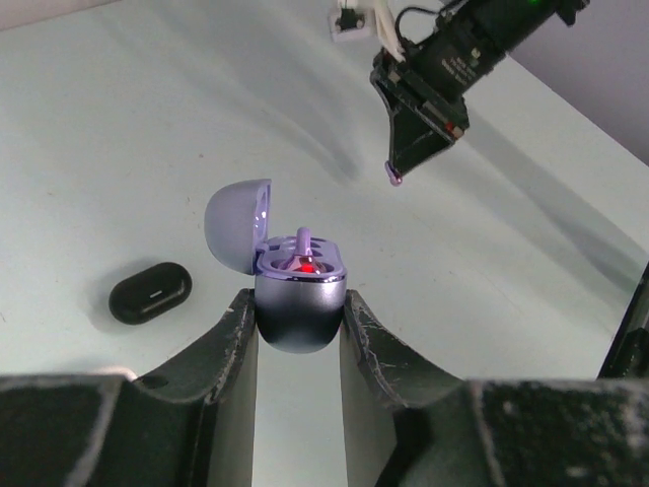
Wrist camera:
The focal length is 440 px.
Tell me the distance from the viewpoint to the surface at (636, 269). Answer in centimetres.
approximately 58.0 centimetres
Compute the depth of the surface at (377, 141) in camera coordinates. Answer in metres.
approximately 0.547 metres
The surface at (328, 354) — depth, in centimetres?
approximately 39.0 centimetres
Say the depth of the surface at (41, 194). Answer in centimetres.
approximately 37.9 centimetres
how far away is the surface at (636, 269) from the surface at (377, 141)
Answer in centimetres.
approximately 37.9 centimetres
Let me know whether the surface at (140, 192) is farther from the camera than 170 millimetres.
yes
